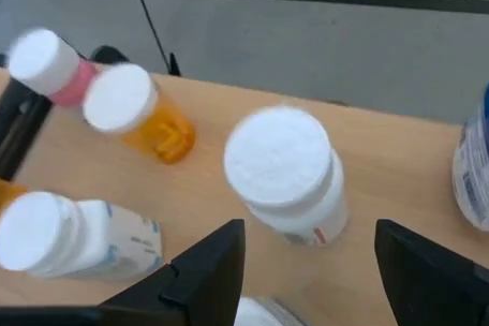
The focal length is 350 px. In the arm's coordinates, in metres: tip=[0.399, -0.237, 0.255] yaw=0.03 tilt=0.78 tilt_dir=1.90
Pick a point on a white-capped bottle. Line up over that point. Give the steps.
White-capped bottle: pixel (284, 171)
Where the gripper would land: (351, 269)
Error right in the image ≈ -0.015 m
Error up in the image ≈ 0.028 m
Image right, in the arm's axes = (cos(yaw), sin(yaw)) = (cos(0.03), sin(0.03)) = (1.000, 0.030)
Image up, in the arm's axes = (-sin(yaw), cos(yaw)) = (-0.030, 1.000)
Move = error right × image right + error up × image up = -0.015 × (1.000, 0.030) + 0.028 × (-0.030, 1.000) = (-0.016, 0.028) m
Target = tip + move = (0.399, -0.237) + (-0.016, 0.028) = (0.383, -0.209) m
Distance to move = √((-0.016)² + 0.028²) = 0.032 m
Lined up already (within 0.02 m)? 0.032 ≥ 0.02, so no
